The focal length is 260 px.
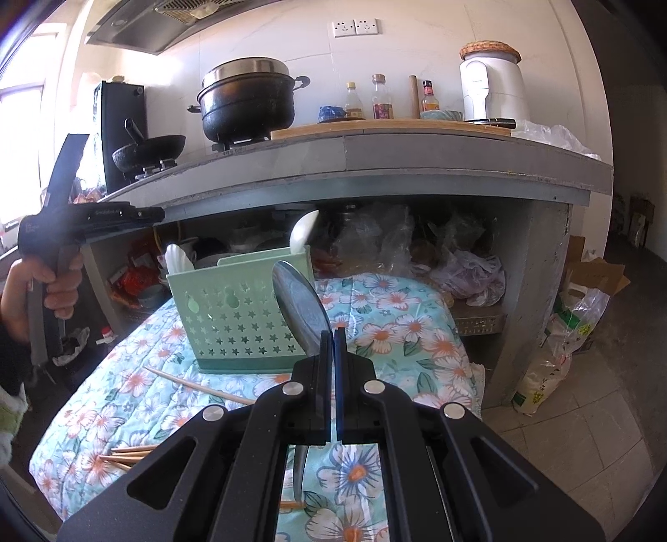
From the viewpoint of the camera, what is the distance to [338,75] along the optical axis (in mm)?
745

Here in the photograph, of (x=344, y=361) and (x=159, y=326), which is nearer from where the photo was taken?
(x=344, y=361)

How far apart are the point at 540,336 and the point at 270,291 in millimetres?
692

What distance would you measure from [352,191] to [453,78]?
764 mm

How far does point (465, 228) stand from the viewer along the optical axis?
609mm

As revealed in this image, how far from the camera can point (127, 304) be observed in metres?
0.752

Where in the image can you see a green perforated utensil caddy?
(238, 317)

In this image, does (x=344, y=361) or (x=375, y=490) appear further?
(x=375, y=490)

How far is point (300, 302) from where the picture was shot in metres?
0.145

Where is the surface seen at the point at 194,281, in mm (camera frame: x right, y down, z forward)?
(-159, 7, 270)

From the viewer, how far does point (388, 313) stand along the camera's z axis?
15.35 inches

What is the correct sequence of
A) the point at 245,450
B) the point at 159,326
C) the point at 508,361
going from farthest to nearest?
the point at 508,361
the point at 159,326
the point at 245,450

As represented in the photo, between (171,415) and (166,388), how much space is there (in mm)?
56

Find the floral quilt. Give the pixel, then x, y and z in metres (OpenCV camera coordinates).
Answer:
(400, 329), at (0.100, 0.078, 0.351)

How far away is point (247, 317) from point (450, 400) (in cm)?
25.1

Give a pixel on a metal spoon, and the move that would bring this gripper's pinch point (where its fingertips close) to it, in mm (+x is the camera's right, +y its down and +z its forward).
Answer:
(302, 309), offset (-17, -17, 15)

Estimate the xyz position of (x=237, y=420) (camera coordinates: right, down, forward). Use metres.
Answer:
(-0.029, 0.045, 0.067)

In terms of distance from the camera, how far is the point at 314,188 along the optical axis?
437mm

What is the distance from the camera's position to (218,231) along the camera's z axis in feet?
3.664

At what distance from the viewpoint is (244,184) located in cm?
41.5
